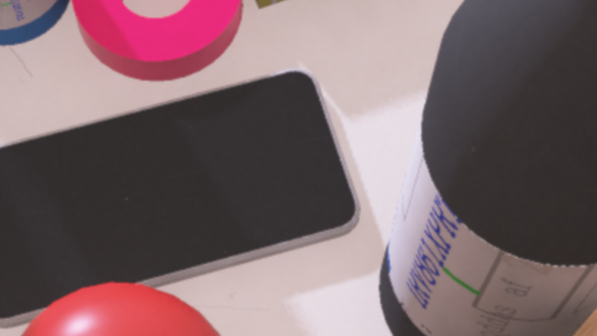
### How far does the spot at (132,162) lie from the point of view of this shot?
Roughly 0.519 meters

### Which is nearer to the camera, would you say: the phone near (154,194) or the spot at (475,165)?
The spot at (475,165)

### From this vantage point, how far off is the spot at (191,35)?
Roughly 0.529 meters

